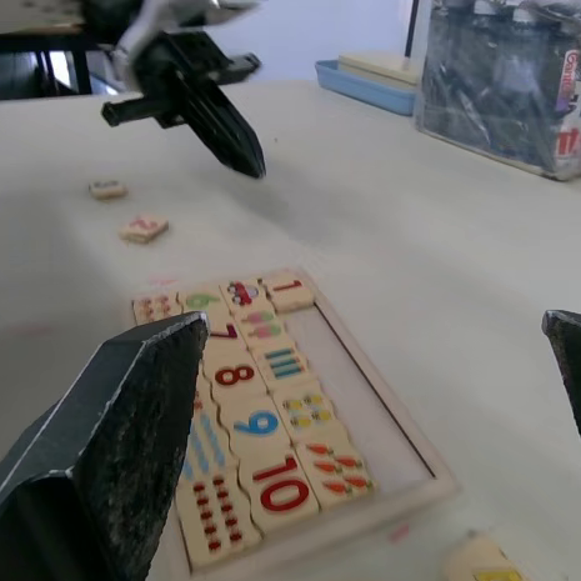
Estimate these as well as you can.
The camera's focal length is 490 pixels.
1. Looking at the picture, what's the actual width of the small tile @ column 274, row 481? A rough figure will do. Tell me briefly.
The small tile @ column 274, row 481: about 26 millimeters.
2. dist the small tile @ column 274, row 481 to the puzzle board @ column 307, row 455? A rough figure will do. Tell me briefly.
Somewhere around 21 millimeters.
3. Find the distance between the puzzle board and the camera. A rough figure will do. Tell me briefly.
229 millimeters from the camera.
